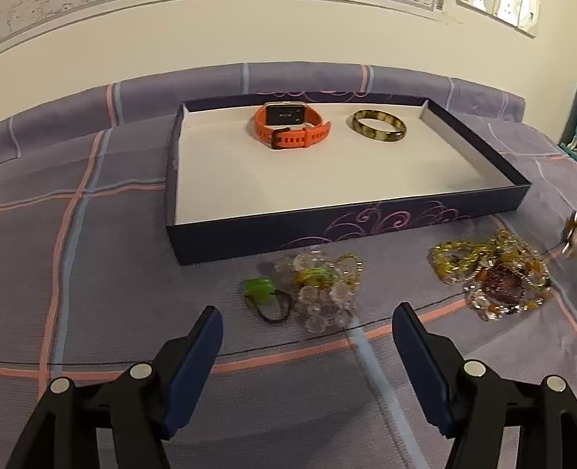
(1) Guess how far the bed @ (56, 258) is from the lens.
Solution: 16.4 centimetres.
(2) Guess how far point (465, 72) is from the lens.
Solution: 42.0 centimetres.
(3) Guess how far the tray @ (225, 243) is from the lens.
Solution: 16.9 centimetres.
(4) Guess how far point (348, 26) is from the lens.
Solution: 33.9 centimetres.
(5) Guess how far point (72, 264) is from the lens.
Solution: 16.4 centimetres.
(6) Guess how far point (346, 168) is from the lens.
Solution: 25.2 centimetres.
